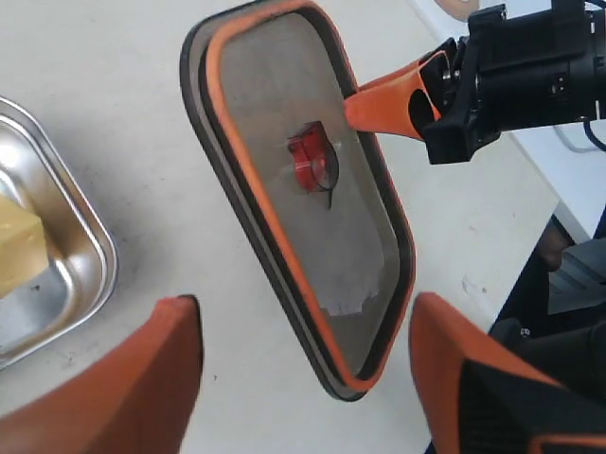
Prompt: Quick one: the point at 178,213 or the cheese at 20,248, which is farther out from the camera? Answer in a sentence.
Response: Comparing how far the cheese at 20,248 and the point at 178,213 are from the camera, the farther is the point at 178,213.

Prompt: For the point at 537,36 and the point at 219,363, whose distance to the camera is larger? Answer in a sentence.
Response: Between the point at 219,363 and the point at 537,36, the one that lies farther from the camera is the point at 219,363.

Prompt: Could you tell me how far apart the cheese at 20,248 and the point at 196,415 really are? A rough figure will do. Answer in a sentence.
Response: Taking depth into account, the cheese at 20,248 and the point at 196,415 are 15cm apart.

Prompt: Tell me how far into the scene the point at 262,314 sits, measured from the camera. A rough figure will do. Answer in a sentence.
Response: The range from the camera to the point at 262,314 is 37cm.

Prompt: how far away is the point at 77,352 from the point at 178,213
A rough figure will do. Answer in a sentence.
Response: The point at 178,213 and the point at 77,352 sit about 12cm from each other.

Prompt: Report the depth value at the point at 77,352. A rough figure will do. Answer in a sentence.
Response: The camera depth at the point at 77,352 is 29cm.

Prompt: At what distance from the camera does the point at 196,415 appear? A rough figure will do. Answer in a sentence.
Response: The camera sees the point at 196,415 at a depth of 31cm.

Prompt: distance from camera to the point at 114,131? A rough figure will do. Answer in a sentence.
Response: The point at 114,131 is at a depth of 37cm.

